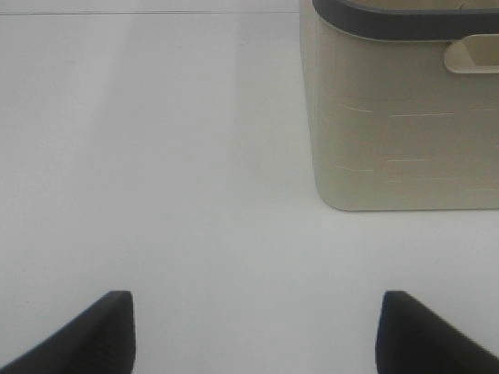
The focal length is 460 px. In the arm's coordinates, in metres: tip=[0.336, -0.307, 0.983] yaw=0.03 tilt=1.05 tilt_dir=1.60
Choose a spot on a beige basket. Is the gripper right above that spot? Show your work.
Beige basket: at (420, 138)
Going straight down, the gripper lands: below the image
Error right in the image ≈ 0.132 m
Error up in the image ≈ 0.211 m
Image right, in the arm's axes = (cos(yaw), sin(yaw)) = (cos(0.03), sin(0.03)) = (1.000, 0.030)
Image up, in the arm's axes = (-sin(yaw), cos(yaw)) = (-0.030, 1.000)
Move = error right · image right + error up · image up = 0.132 · (1.000, 0.030) + 0.211 · (-0.030, 1.000) = (0.126, 0.215) m
Goal = tip + move = (0.336, -0.307) + (0.126, 0.215) = (0.462, -0.092) m
Length of the move = √(0.126² + 0.215²) = 0.249 m
Lined up (within 0.02 m)? 0.249 ≥ 0.02, so no
